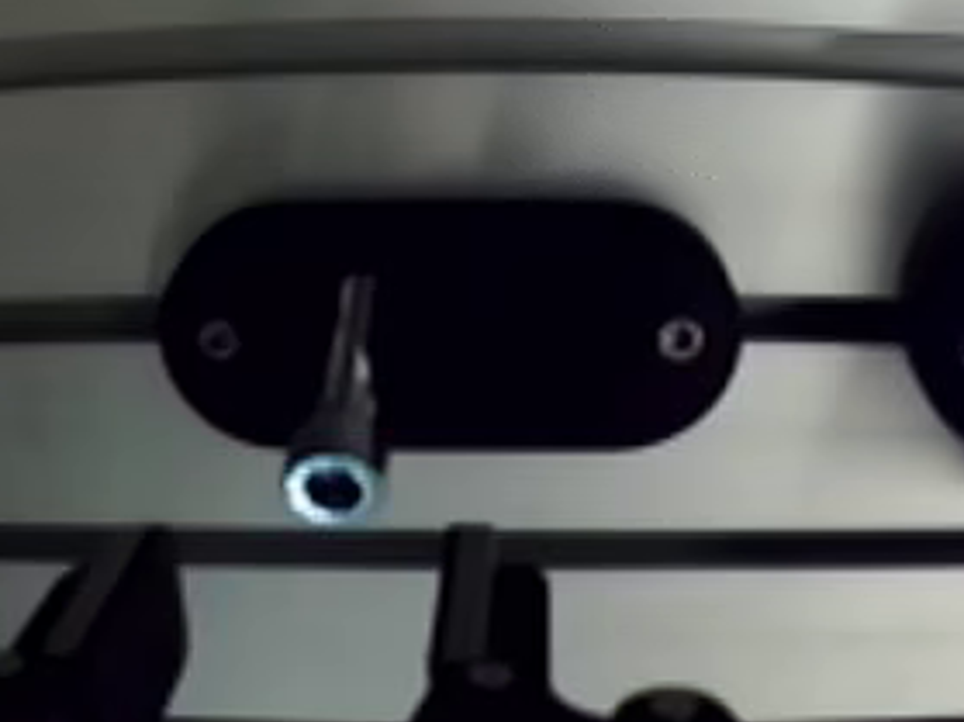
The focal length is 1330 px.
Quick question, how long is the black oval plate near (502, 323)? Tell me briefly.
About 10.2 cm, I think.

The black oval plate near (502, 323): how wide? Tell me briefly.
It measures about 4.3 cm.

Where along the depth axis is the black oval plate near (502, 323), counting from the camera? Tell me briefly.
About 22.6 cm.

